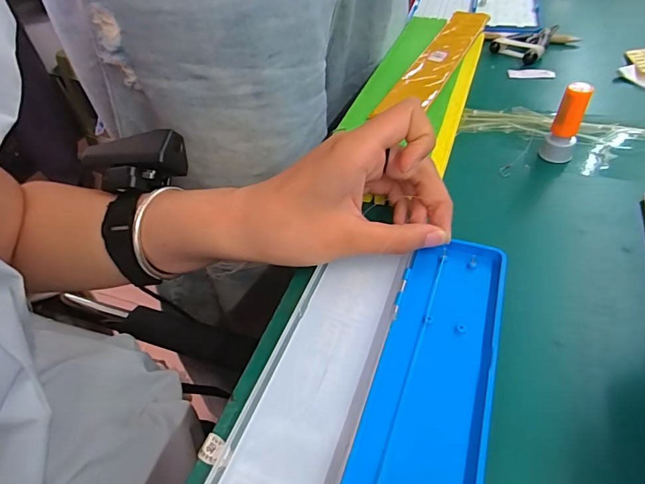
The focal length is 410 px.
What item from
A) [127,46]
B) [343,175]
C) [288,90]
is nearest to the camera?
[343,175]

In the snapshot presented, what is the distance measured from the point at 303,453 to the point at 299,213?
0.124 metres

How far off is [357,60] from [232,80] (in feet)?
0.610

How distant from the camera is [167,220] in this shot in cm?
26.8

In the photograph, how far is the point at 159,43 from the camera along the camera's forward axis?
281 millimetres

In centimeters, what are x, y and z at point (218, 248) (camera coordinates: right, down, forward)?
(-6.6, 0.4, 25.8)

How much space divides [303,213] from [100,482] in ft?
0.696

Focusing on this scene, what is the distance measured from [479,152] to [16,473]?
0.375 m

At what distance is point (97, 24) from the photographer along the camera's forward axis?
0.936 feet

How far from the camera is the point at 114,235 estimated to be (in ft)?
0.923

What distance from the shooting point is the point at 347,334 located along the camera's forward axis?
232mm

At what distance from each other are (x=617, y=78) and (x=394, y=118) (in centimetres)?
36.5

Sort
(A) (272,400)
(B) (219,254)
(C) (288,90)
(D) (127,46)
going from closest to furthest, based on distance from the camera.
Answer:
(A) (272,400) < (B) (219,254) < (D) (127,46) < (C) (288,90)

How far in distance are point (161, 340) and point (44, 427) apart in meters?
0.196

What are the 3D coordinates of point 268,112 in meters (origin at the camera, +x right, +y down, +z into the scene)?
(-0.043, -0.103, 0.326)

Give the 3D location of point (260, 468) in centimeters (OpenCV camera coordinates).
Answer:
(-2.8, 10.3, 18.6)

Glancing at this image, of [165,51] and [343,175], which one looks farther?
[165,51]

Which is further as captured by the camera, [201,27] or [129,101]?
[129,101]

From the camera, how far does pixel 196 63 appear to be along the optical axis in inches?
11.32

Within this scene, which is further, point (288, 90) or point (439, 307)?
point (288, 90)

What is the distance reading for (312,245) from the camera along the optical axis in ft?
0.787

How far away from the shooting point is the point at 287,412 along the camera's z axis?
20.3 centimetres

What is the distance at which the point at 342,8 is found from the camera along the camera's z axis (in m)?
0.370
